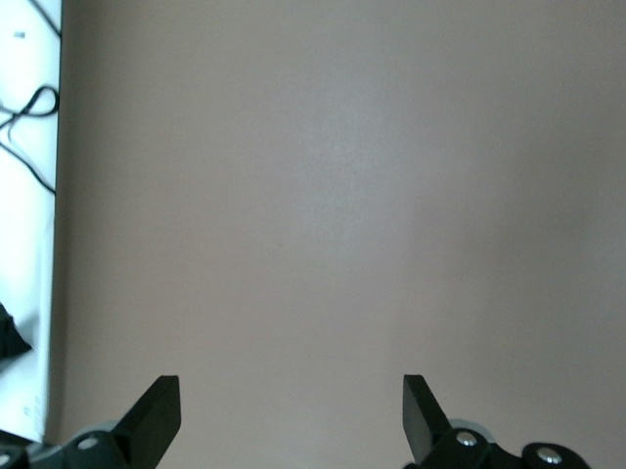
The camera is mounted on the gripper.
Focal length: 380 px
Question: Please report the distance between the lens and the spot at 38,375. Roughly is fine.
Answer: Around 59 centimetres

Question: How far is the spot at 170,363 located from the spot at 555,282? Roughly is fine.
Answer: Around 51 centimetres

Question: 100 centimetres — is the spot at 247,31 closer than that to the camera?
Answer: Yep

